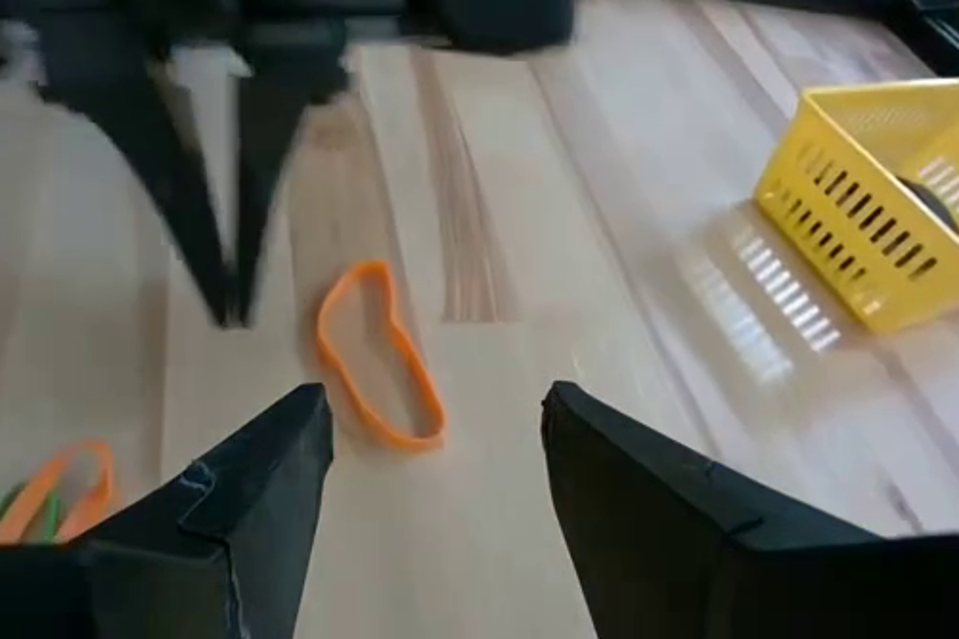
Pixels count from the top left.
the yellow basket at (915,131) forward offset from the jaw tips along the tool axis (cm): 25.0
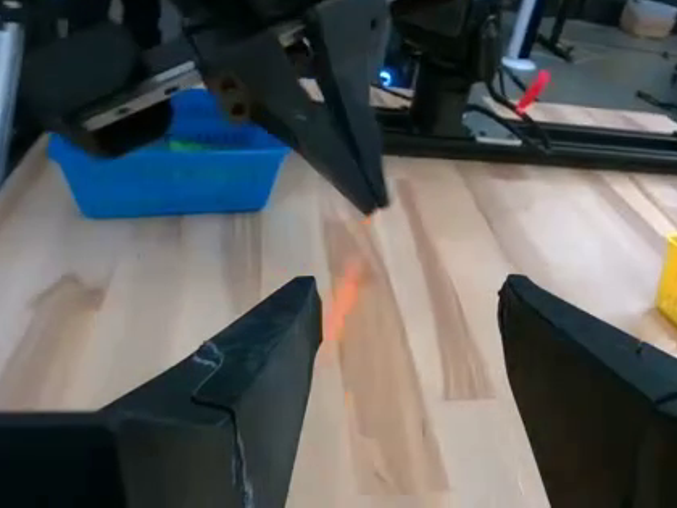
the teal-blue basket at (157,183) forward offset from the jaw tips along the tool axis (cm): 24.4
